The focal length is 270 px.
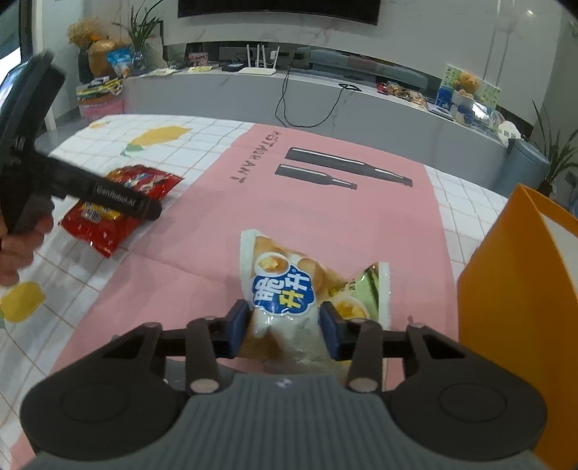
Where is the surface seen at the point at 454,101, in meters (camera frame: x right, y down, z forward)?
(0.938, -0.793, 1.136)

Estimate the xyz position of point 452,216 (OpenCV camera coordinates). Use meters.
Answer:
(0.210, -0.034, 0.294)

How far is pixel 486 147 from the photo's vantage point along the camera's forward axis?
1.09 meters

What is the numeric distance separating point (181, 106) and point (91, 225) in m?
1.58

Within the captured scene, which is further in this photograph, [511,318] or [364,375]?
[511,318]

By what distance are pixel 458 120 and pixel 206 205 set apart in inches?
57.17

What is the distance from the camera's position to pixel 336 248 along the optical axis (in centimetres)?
23.8

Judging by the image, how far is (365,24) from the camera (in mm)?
1073

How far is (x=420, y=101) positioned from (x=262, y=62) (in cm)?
93.1

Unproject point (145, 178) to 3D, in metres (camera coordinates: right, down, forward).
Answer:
(-0.141, -0.065, 0.240)

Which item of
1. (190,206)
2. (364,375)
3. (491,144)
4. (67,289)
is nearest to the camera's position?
(364,375)

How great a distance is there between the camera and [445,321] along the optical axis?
18.9cm

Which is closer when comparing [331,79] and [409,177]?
[409,177]

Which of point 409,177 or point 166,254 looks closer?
point 166,254

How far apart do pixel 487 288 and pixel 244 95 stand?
1.48 meters

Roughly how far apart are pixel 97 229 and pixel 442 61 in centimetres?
170.7

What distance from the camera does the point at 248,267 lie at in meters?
0.15

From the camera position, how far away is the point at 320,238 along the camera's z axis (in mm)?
245

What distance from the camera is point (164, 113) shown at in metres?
1.49

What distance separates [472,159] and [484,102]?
1.326 ft

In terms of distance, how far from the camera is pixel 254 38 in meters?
1.29

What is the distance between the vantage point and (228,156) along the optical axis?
0.34 meters

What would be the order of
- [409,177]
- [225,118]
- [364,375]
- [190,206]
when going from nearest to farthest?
1. [364,375]
2. [190,206]
3. [409,177]
4. [225,118]
